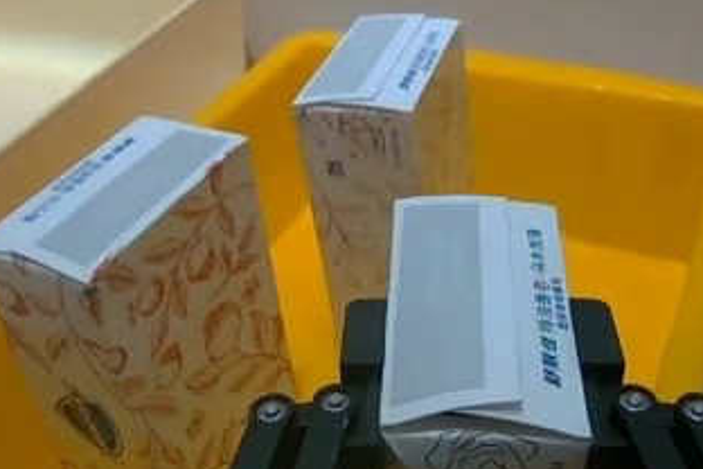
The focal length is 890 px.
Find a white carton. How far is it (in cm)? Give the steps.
Location: (483, 404)
Edges: (386, 359), (576, 354)
Size in the image = sqrt((576 - 386)^2 + (359 - 354)^2) = 190 px
Real size: about 3.3 cm
Depth = focal length * real size / size in the image = 890 * 3.3 / 190 = 15.5 cm
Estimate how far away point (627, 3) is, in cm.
40.0
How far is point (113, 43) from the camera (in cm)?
48.1
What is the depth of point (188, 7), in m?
0.364
